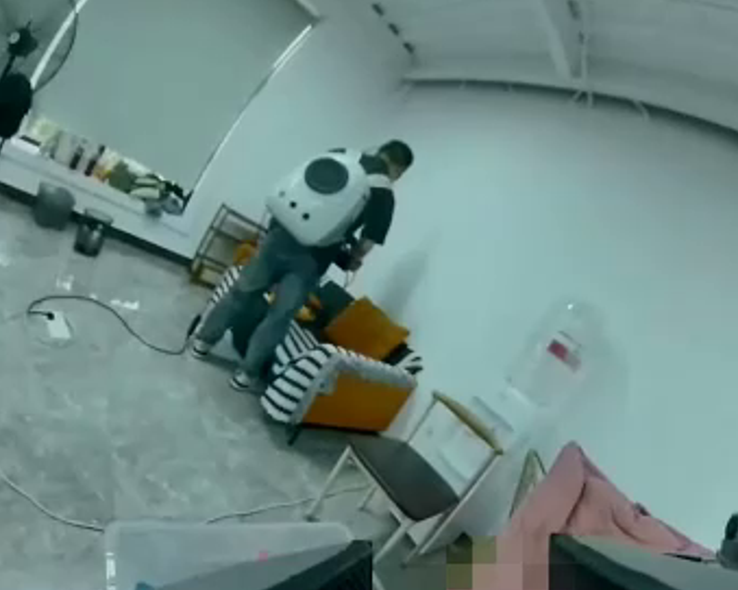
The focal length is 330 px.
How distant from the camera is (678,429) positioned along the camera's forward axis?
2.878 ft

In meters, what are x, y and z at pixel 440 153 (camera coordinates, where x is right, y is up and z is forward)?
(0.512, 1.118, 2.541)

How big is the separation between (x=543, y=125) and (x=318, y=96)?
2072 millimetres

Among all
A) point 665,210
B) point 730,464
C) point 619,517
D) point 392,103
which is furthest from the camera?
point 392,103

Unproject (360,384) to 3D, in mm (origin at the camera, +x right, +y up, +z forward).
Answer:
(-51, -424, 1570)

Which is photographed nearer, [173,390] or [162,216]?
[173,390]

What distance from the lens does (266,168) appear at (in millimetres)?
3122

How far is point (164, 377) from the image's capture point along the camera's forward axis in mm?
1491

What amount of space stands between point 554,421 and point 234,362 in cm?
182.5

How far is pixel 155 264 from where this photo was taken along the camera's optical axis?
2.731 metres

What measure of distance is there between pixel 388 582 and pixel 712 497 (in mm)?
1358

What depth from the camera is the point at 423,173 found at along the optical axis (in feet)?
8.428

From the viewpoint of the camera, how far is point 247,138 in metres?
3.025

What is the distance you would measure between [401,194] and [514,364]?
1.743m

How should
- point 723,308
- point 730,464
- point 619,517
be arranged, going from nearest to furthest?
point 619,517
point 730,464
point 723,308

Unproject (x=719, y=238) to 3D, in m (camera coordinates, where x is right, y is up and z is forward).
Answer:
(1.579, 0.387, 1.038)

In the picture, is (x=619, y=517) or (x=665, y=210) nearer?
(x=619, y=517)

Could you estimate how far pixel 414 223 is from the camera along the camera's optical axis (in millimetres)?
2392

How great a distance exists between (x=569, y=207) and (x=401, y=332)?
1.194m

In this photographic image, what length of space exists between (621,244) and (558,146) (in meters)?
0.852

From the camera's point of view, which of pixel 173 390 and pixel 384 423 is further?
pixel 384 423

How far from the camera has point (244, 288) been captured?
70.05 inches

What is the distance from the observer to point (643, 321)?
1157 millimetres
